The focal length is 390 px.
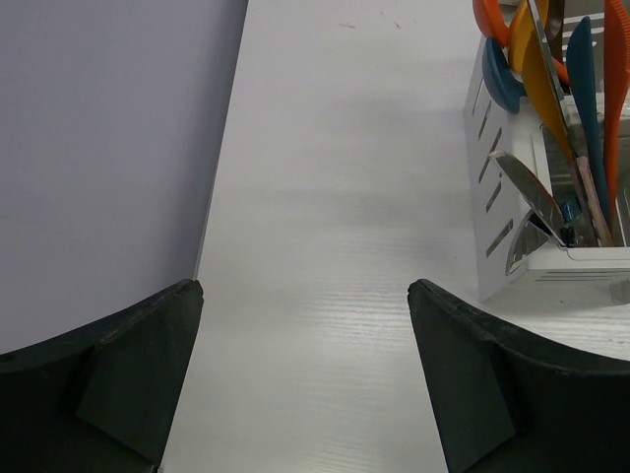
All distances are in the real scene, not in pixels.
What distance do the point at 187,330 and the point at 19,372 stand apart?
0.242 feet

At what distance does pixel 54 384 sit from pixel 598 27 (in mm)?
348

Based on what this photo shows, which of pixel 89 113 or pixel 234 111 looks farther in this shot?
pixel 234 111

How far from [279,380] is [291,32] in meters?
0.377

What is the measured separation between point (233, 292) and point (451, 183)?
0.226 m

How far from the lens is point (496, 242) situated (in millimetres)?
260

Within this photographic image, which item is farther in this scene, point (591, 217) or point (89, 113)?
point (89, 113)

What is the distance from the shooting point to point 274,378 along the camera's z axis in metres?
0.334

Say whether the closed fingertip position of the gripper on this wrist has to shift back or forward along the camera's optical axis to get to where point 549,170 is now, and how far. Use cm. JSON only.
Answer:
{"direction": "forward", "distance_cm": 8.1}

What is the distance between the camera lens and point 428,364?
0.124m

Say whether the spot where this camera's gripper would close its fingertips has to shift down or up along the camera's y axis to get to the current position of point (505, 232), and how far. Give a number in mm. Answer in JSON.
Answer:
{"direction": "up", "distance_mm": 22}

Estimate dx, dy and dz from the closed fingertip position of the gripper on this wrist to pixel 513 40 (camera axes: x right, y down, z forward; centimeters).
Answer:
(10.7, -12.0, 4.8)

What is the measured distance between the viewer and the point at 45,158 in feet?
0.812

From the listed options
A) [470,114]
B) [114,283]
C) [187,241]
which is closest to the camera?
[114,283]

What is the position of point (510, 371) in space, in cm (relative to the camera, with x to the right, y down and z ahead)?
(3.6, 2.4, 7.1)

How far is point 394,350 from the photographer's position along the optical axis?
32.2 cm

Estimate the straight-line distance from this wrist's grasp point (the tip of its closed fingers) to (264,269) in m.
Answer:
0.220

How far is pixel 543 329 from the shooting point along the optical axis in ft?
0.997

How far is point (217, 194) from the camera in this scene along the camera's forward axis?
0.398 meters

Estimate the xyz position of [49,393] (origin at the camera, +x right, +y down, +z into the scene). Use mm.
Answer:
(-48, 27, 68)

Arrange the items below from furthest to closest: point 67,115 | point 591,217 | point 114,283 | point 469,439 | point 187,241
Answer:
point 187,241 > point 114,283 > point 67,115 > point 591,217 > point 469,439

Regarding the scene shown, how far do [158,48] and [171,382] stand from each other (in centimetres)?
33.8

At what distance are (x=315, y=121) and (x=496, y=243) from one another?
0.739 feet

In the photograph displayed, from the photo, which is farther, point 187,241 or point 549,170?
point 187,241

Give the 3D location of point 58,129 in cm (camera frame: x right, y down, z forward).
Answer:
(-17.4, -7.6, 25.6)

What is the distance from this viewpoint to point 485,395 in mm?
82

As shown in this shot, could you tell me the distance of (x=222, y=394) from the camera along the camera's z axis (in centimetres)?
33.9
